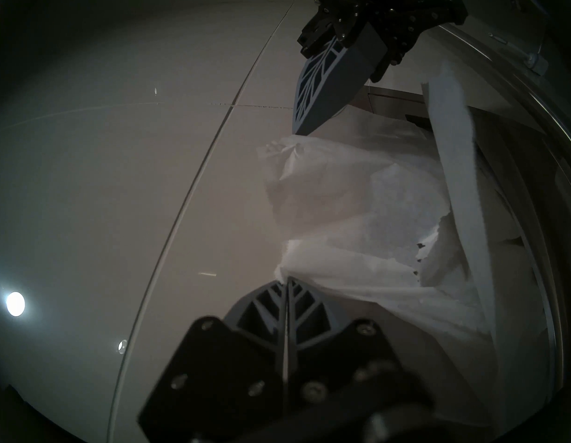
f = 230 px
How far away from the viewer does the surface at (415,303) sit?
Roughly 10.6 cm from the viewpoint.
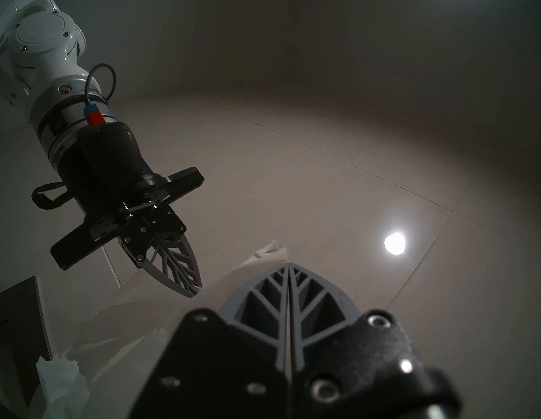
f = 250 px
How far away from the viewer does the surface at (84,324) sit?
Roughly 30.2 cm from the viewpoint.
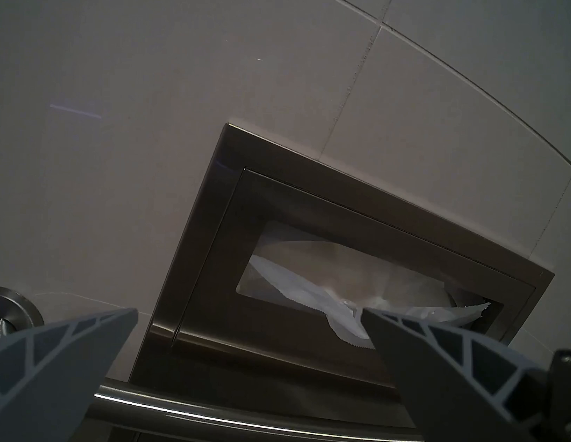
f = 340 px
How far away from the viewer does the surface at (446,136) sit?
Roughly 31.0 cm from the viewpoint.
